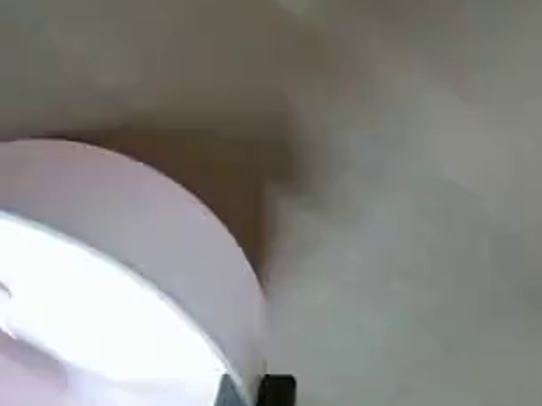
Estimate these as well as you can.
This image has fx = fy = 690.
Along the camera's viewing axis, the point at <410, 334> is 208 mm out.
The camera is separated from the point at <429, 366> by 214 mm.
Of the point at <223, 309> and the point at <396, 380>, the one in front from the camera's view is the point at <223, 309>.
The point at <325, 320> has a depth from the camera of 208 mm.
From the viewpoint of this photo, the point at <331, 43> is 160 mm away.
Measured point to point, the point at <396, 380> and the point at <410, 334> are 20 mm apart.
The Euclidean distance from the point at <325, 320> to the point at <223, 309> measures 76 mm.
